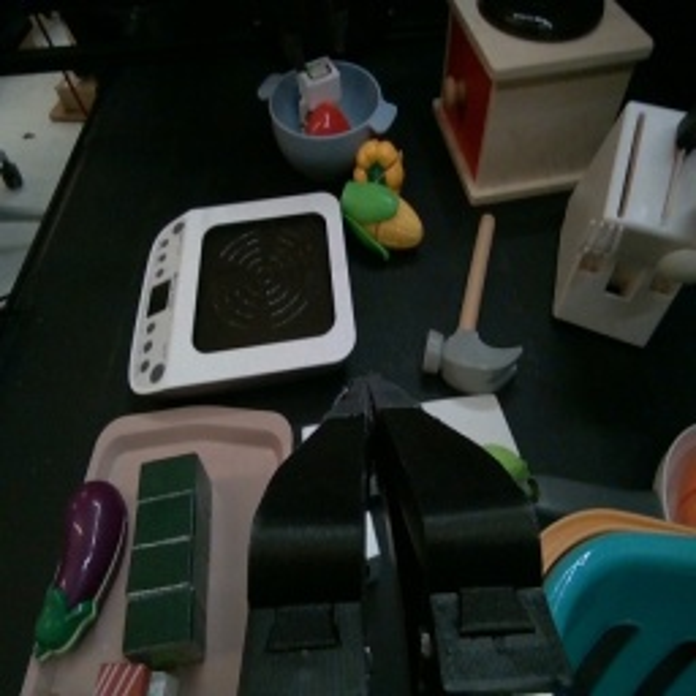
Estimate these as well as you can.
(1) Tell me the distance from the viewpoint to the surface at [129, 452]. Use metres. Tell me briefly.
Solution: About 0.320 m.
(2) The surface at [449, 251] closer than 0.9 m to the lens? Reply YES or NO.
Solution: YES.
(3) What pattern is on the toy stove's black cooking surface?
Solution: Concentric broken rings
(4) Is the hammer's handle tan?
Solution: Yes, it's tan.
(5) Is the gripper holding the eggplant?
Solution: No, the eggplant is lying at the left, away from the gripper.
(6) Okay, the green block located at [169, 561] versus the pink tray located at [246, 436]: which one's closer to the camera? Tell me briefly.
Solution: The green block is closest.
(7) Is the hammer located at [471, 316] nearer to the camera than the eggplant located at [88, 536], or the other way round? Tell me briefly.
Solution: the eggplant
